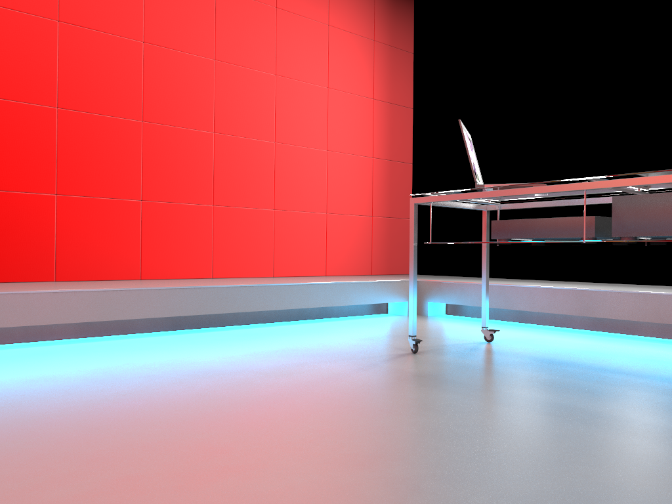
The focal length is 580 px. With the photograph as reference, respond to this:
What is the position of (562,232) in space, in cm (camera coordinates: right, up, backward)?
(84, 7, -216)

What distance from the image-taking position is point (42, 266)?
10.8ft

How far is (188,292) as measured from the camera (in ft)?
9.88

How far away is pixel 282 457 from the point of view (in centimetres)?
121

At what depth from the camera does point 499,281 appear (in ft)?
13.0

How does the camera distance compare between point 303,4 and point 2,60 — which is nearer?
point 2,60

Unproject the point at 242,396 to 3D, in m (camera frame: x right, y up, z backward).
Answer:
(-0.28, -0.43, -1.74)

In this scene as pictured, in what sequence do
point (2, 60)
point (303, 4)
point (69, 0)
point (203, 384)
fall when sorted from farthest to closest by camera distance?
point (303, 4) → point (69, 0) → point (2, 60) → point (203, 384)

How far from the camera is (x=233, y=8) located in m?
4.08

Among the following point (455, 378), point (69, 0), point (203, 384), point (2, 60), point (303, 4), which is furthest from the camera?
point (303, 4)

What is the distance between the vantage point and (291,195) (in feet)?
14.4

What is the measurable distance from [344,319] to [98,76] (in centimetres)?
213

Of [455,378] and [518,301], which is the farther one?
[518,301]

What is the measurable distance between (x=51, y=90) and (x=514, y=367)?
9.51ft

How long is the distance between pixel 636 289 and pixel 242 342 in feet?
7.01

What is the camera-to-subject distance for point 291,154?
440cm

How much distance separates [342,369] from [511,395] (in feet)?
2.07

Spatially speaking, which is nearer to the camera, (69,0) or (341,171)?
(69,0)

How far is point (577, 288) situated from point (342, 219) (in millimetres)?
2038

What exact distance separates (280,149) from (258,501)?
3.56m

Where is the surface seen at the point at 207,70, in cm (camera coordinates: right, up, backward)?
(-88, 123, -395)

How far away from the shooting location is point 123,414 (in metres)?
1.53

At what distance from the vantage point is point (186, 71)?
386 centimetres
